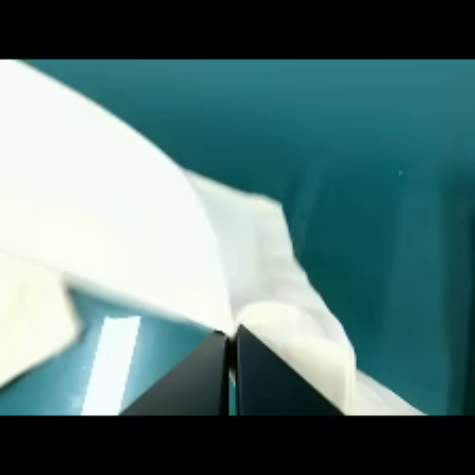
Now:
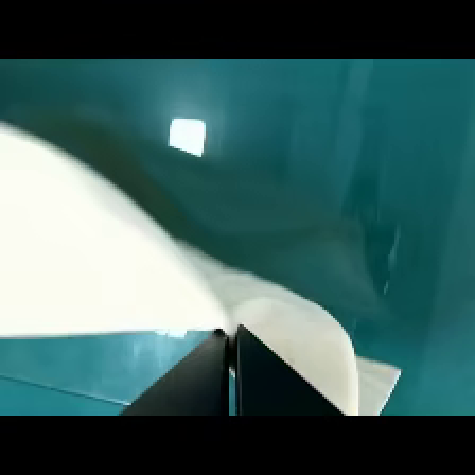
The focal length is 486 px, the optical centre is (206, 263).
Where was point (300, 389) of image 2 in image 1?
on the gripper
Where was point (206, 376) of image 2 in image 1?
on the gripper
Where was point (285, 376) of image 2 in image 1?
on the gripper
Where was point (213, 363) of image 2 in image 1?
on the gripper
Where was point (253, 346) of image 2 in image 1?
on the gripper
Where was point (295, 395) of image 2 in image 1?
on the gripper
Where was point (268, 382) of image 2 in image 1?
on the gripper
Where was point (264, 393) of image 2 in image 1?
on the gripper
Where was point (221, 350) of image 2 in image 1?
on the gripper
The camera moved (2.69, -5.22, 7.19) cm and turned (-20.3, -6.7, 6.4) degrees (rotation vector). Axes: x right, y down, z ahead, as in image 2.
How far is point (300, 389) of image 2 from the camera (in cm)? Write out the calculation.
Same point in image 1: it moves with the camera, so can't triangulate
Depth by eye ≈ 11.5 cm
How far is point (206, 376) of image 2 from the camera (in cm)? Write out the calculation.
Same point in image 1: it moves with the camera, so can't triangulate
Depth by eye ≈ 12.4 cm
